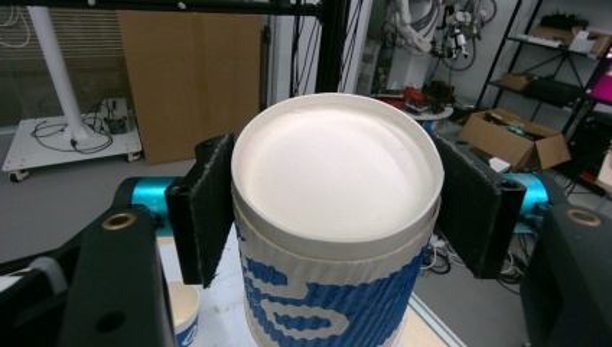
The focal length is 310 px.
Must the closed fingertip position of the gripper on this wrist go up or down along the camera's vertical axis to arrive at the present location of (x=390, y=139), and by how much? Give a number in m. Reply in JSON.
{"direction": "up", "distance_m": 0.017}

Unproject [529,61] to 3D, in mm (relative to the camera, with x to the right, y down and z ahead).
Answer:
(1847, -922, 2575)

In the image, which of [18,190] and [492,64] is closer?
[18,190]

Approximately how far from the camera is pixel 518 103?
8.943ft

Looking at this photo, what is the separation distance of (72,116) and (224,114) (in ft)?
2.97

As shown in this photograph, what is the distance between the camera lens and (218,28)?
174.7 cm

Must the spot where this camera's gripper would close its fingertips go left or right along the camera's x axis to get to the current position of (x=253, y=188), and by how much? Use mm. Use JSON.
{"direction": "left", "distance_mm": 24}

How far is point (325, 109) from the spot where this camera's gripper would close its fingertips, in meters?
0.03

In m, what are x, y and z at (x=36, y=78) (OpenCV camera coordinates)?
(-1.808, -0.632, 2.092)

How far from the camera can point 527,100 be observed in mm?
2664

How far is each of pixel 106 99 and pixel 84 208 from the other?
0.95 m

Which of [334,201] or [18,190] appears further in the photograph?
[18,190]

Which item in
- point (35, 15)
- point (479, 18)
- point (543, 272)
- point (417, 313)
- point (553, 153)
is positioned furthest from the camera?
point (479, 18)

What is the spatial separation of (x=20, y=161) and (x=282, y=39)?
1610mm

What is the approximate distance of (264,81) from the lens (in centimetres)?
212.2

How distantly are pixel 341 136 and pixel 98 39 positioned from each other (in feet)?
8.10

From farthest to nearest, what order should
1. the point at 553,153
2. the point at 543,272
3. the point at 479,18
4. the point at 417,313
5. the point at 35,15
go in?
the point at 479,18 > the point at 553,153 > the point at 35,15 > the point at 417,313 > the point at 543,272

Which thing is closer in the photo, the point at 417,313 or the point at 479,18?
the point at 417,313

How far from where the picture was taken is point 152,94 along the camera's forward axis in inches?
70.11

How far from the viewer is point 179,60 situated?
173.7 centimetres

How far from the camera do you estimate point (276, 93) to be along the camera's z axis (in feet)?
6.75

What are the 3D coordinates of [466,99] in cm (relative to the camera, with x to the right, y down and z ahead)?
(156.0, -71.5, 302.6)

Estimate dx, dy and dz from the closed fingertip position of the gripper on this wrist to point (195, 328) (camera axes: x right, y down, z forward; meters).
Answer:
(-0.167, 0.217, 0.335)

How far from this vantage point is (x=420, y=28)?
2.52 m

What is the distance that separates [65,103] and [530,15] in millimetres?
3333

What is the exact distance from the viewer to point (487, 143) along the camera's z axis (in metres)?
2.27

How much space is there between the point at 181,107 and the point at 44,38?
29.13 inches
